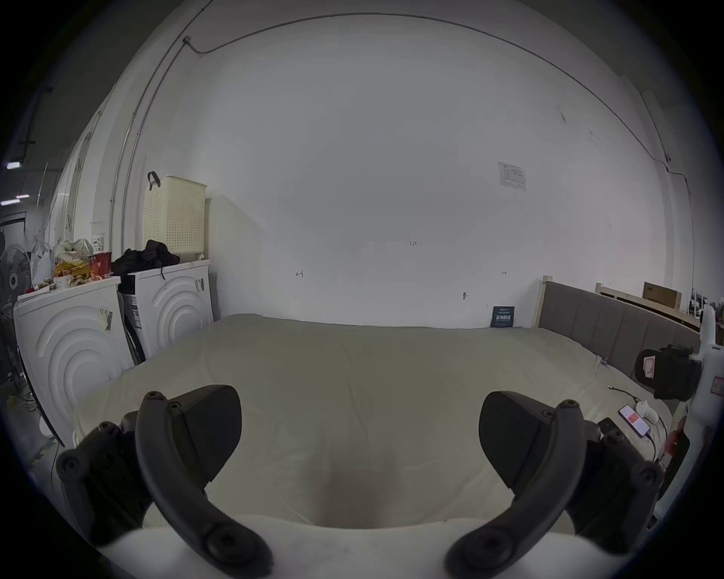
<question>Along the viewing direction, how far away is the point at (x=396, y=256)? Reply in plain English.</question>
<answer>The distance between the lens and the point at (x=396, y=256) is 1.17 m.</answer>
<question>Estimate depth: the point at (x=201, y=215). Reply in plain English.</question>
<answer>In this image, the depth of the point at (x=201, y=215) is roughly 1.07 m.</answer>
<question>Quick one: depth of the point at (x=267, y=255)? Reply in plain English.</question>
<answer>The z-distance from the camera to the point at (x=267, y=255) is 1.21 m.</answer>
